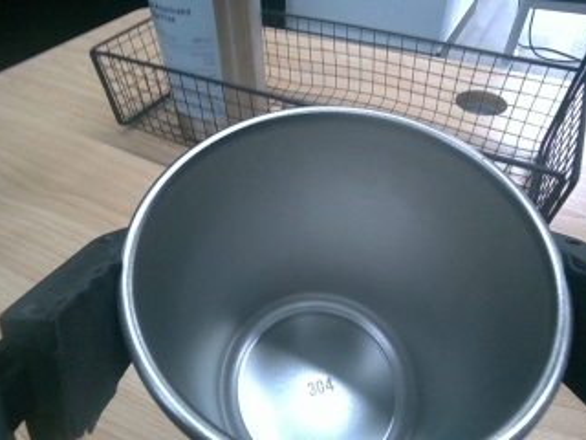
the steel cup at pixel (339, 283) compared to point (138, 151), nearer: steel cup at pixel (339, 283)
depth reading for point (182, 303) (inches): 3.6
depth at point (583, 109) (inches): 9.7
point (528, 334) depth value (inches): 3.0
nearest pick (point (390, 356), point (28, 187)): point (390, 356)
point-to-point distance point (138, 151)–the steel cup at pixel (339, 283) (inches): 12.1
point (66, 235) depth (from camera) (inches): 11.8
